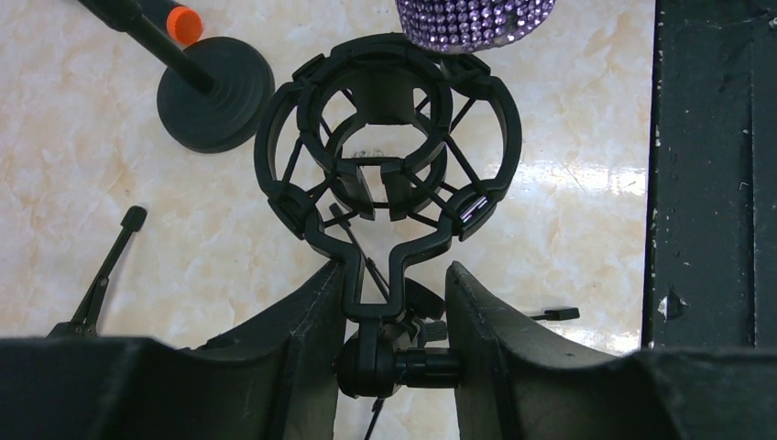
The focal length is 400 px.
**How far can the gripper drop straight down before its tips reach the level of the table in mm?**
159

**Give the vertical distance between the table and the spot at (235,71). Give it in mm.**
17

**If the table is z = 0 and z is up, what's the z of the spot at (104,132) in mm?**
0

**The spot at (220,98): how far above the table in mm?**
18

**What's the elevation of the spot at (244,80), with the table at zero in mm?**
16

